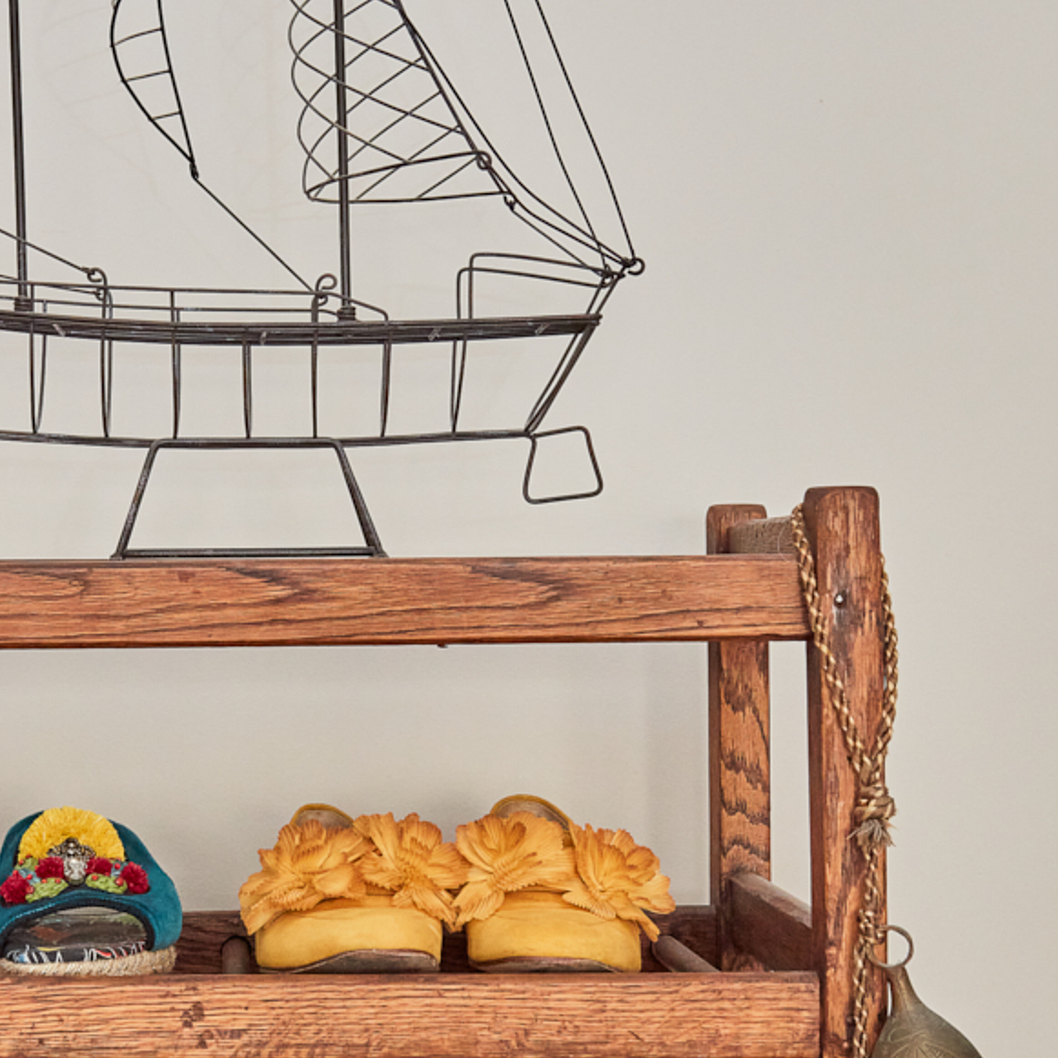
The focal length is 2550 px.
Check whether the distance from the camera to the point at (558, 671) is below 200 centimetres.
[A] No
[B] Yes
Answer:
B
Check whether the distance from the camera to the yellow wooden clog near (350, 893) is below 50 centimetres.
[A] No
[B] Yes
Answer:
A
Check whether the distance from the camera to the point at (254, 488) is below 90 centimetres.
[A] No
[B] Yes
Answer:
A
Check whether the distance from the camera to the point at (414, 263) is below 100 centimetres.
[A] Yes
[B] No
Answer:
B
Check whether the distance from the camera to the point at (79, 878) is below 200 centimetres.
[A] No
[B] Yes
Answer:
B
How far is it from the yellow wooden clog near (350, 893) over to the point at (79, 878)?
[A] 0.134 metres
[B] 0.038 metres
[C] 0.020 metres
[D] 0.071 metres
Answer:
A
